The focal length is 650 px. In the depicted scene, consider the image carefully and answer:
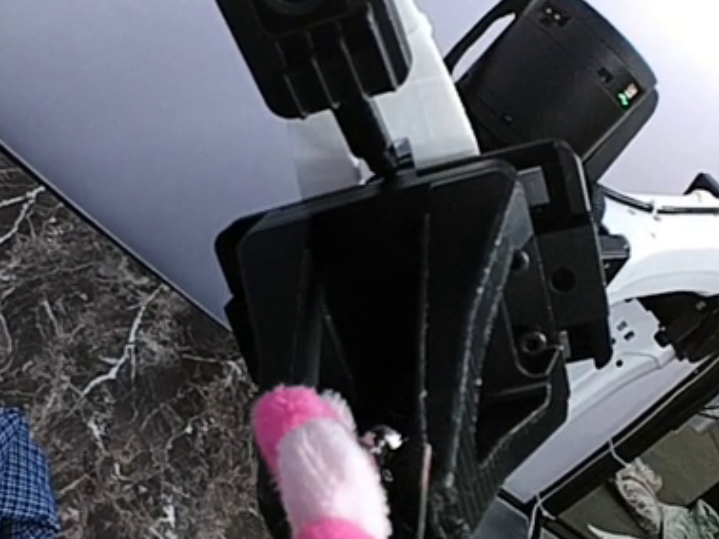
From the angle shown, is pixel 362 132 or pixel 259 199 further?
pixel 259 199

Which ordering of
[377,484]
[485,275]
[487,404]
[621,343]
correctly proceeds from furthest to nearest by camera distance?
[621,343] → [487,404] → [485,275] → [377,484]

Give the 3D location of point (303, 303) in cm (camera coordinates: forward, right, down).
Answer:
(13.3, -1.1, 0.7)

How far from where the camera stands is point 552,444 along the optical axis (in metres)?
0.79

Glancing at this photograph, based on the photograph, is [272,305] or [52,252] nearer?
[272,305]

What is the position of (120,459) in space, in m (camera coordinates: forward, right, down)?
(0.484, -0.191, 0.152)

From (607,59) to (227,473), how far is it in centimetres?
47.3

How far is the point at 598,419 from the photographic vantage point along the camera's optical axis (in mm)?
764

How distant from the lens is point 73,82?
0.68 meters

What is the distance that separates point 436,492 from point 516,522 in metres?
0.78

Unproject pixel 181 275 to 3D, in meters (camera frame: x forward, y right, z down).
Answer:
(0.758, -0.211, 0.006)

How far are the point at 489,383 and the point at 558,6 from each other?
0.14 m

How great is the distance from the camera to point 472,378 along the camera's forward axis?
10.8 cm

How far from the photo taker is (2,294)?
0.52m

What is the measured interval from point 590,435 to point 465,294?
74.1 centimetres

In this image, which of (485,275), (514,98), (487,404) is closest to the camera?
(485,275)

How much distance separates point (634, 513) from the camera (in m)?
3.10

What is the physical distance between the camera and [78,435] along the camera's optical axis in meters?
0.47

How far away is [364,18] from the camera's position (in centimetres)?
14.0

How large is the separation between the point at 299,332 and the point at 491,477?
0.151 feet

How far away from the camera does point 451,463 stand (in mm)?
95

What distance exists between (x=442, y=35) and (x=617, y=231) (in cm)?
36.3

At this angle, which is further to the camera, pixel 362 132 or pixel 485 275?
pixel 362 132
